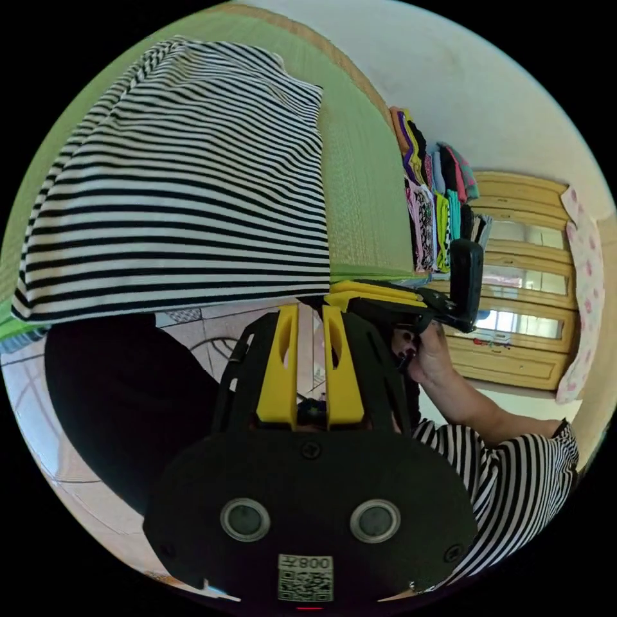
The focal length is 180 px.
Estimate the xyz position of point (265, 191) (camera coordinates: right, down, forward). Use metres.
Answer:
(-0.071, -0.193, 0.241)

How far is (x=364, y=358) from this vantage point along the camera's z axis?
0.084m

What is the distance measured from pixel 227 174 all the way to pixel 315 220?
186mm

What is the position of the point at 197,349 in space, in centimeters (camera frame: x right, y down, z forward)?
(-57.0, 17.6, 79.9)

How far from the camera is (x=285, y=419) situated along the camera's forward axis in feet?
0.202

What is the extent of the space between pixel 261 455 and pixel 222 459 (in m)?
0.013

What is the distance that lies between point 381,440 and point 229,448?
5.0cm

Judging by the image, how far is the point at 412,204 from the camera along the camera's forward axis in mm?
879

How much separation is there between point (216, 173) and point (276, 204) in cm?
10.8

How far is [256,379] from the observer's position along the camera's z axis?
7.4 cm

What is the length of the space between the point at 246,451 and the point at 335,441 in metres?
0.028

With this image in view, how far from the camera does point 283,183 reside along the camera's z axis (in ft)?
0.869

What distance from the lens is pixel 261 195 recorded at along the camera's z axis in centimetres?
23.7

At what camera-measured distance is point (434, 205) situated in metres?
0.825

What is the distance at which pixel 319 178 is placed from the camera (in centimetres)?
32.5

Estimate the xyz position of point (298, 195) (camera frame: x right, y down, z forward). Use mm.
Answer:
(-23, -218, 292)

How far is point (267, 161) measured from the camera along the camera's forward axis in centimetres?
23.2
